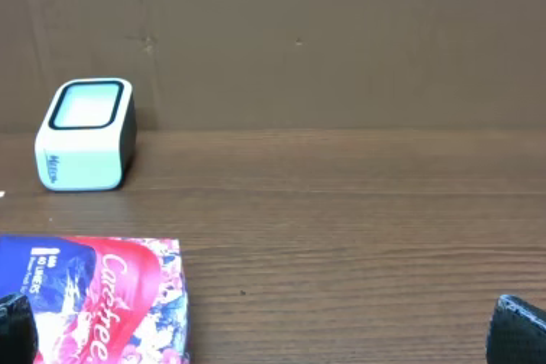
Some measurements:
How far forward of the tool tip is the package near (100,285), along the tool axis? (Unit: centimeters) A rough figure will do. 14
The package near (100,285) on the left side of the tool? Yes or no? Yes
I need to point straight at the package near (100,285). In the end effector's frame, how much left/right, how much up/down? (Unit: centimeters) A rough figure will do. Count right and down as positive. -9, 12
